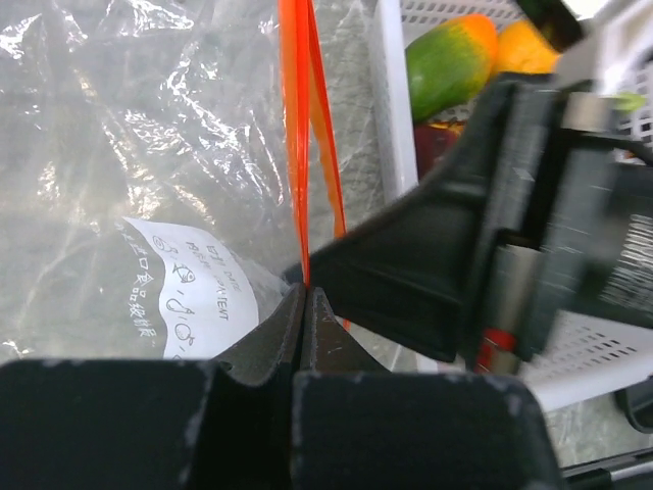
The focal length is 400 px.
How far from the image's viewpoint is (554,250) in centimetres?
11.7

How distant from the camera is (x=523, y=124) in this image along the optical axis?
0.120 metres

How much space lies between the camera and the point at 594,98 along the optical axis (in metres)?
0.105

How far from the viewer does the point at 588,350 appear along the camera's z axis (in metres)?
0.336

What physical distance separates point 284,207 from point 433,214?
20.1 cm

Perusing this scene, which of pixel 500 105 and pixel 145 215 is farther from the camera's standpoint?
pixel 145 215

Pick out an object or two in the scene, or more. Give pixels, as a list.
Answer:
- zipper (298,123)

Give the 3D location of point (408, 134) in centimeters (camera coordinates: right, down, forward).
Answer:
(5.2, -7.1, 24.9)

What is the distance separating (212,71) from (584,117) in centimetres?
28.2

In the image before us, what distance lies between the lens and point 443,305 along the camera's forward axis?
149mm

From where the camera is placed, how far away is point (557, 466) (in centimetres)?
3.0

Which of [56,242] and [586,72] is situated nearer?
[586,72]

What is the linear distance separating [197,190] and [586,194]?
0.265m

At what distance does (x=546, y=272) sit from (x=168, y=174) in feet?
0.885

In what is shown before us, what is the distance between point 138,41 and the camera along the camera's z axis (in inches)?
11.72

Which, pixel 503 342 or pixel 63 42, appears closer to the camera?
pixel 503 342

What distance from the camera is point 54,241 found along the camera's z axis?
0.917 ft

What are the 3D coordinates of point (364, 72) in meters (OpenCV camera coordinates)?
(0.036, -0.156, 0.355)
